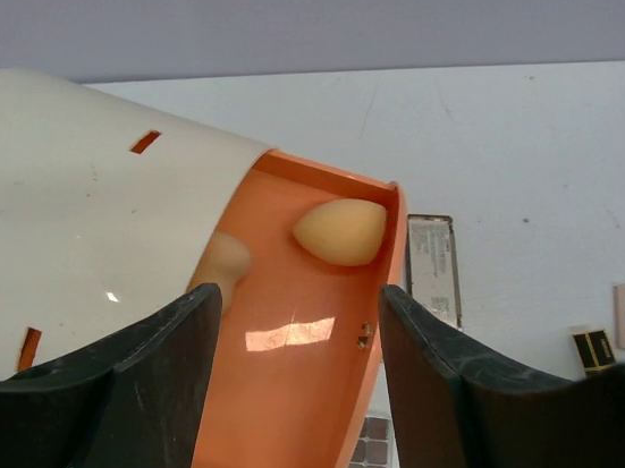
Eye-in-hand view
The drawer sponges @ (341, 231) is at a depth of 10.0 in.
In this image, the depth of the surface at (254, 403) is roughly 9.5 in.
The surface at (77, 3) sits 16.8 in from the camera.
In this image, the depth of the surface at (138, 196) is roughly 8.5 in.
